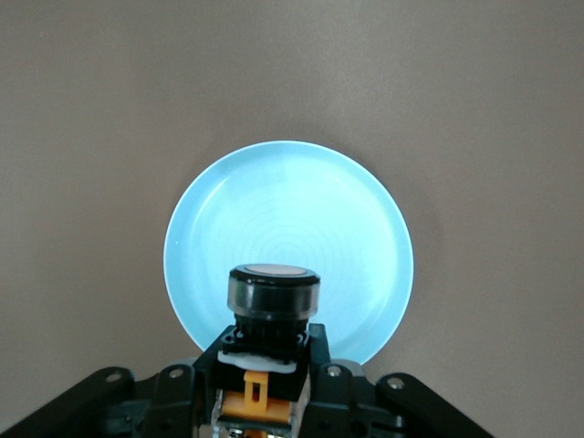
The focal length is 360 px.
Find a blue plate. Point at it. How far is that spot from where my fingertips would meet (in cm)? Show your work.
Where the fingertips would meet: pixel (272, 356), depth ~ 16.4 cm
Blue plate: pixel (285, 203), depth ~ 27.2 cm
Forward = object depth - fingertip depth = 27.2 - 16.4 = 10.8 cm
Right of the fingertips ~ 0.3 cm
Down from the fingertips ~ -7.7 cm
Straight-line distance = sqrt(forward**2 + right**2 + down**2) = sqrt(10.8**2 + 0.3**2 + (-7.7)**2) = 13.3 cm
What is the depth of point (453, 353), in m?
0.277
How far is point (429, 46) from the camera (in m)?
0.252
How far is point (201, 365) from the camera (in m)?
0.121
